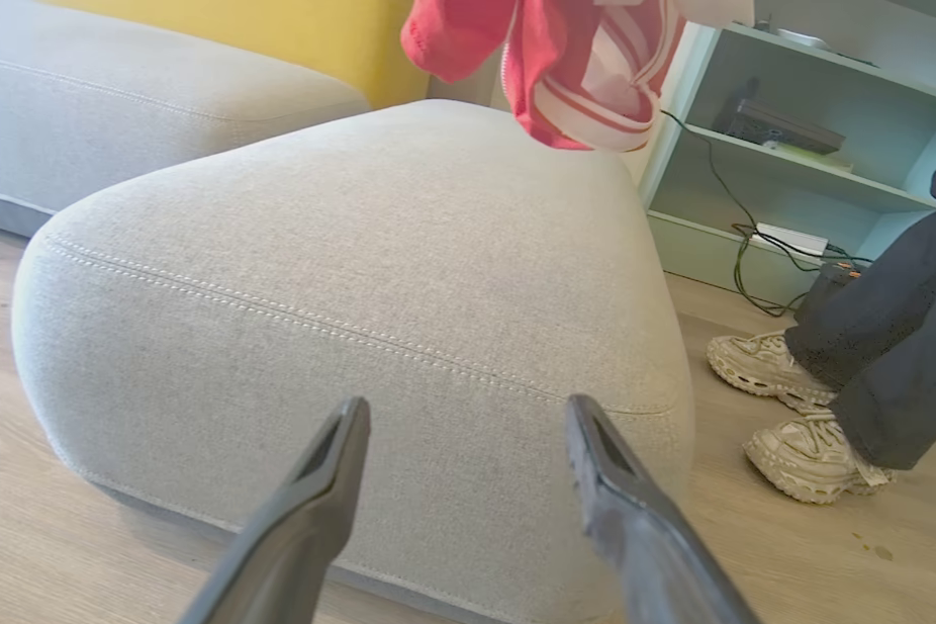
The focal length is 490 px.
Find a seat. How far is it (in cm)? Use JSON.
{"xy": [366, 233], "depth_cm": 40.6}
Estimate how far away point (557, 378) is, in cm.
34.1
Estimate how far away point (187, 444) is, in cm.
39.5
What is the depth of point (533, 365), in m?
0.34
